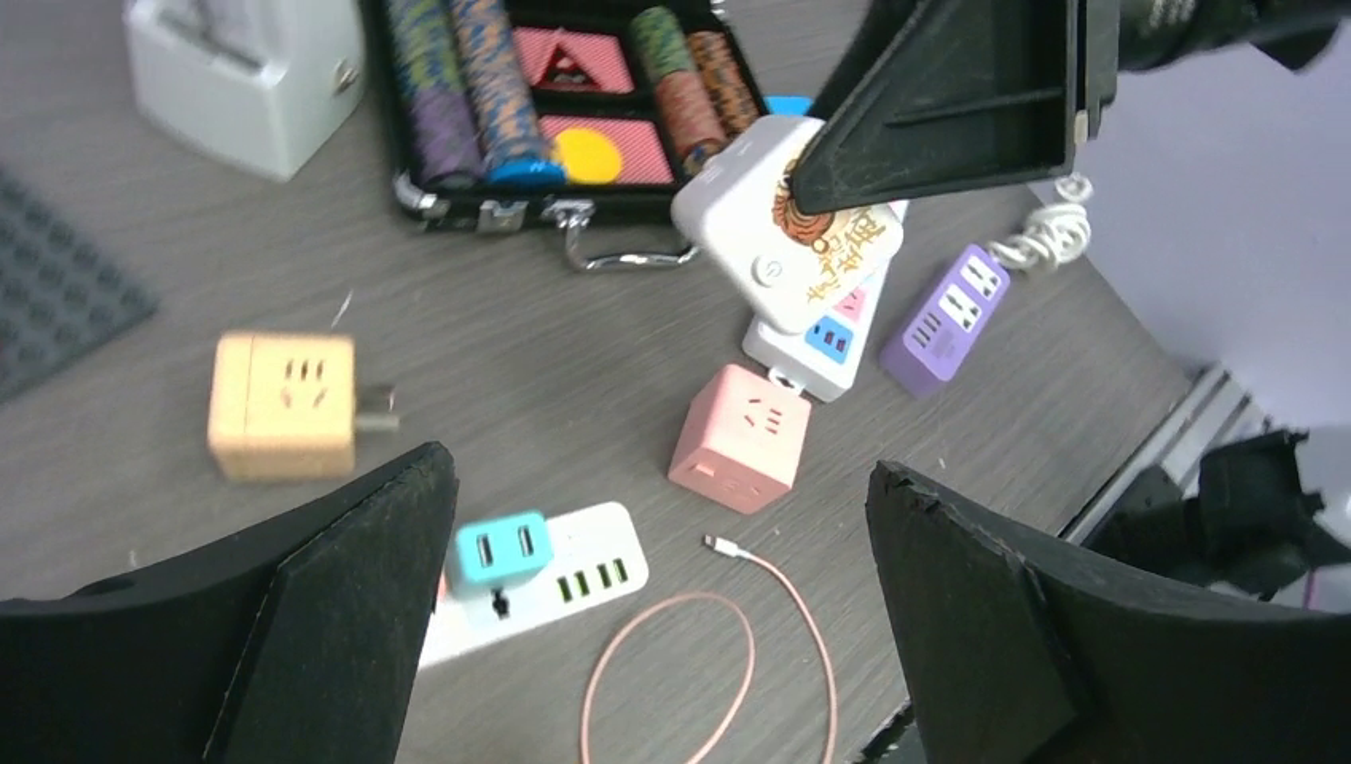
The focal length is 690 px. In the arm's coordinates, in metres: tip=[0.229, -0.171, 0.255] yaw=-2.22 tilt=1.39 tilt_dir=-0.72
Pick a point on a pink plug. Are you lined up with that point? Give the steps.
Pink plug: at (743, 433)
Going straight down, the gripper lands at: (509, 629)
Error right in the picture: about 0.115 m
Error up in the picture: about 0.107 m
Picture right, in the arm's axes = (cos(yaw), sin(yaw)) = (cos(-2.22), sin(-2.22)) = (-0.605, -0.797)
Picture up, in the arm's axes = (-sin(yaw), cos(yaw)) = (0.797, -0.605)
Move = error right * picture right + error up * picture up = 0.115 * (-0.605, -0.797) + 0.107 * (0.797, -0.605) = (0.016, -0.156) m
New position = tip + move = (0.229, -0.171) + (0.016, -0.156) = (0.245, -0.327) m
Distance to move = sqrt(0.016^2 + (-0.156)^2) = 0.157 m
Lined up (within 0.02 m)? 0.157 >= 0.02, so no
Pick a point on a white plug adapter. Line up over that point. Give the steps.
White plug adapter: at (795, 258)
Going straight down, the gripper lands at: (509, 629)
Error right in the picture: about 0.057 m
Error up in the picture: about 0.094 m
Picture right, in the arm's axes = (cos(yaw), sin(yaw)) = (cos(-2.22), sin(-2.22)) = (-0.605, -0.797)
Picture up, in the arm's axes = (-sin(yaw), cos(yaw)) = (0.797, -0.605)
Move = error right * picture right + error up * picture up = 0.057 * (-0.605, -0.797) + 0.094 * (0.797, -0.605) = (0.040, -0.102) m
New position = tip + move = (0.229, -0.171) + (0.040, -0.102) = (0.269, -0.273) m
Distance to move = sqrt(0.040^2 + (-0.102)^2) = 0.110 m
Lined up to begin with (within 0.02 m)? 0.110 >= 0.02, so no
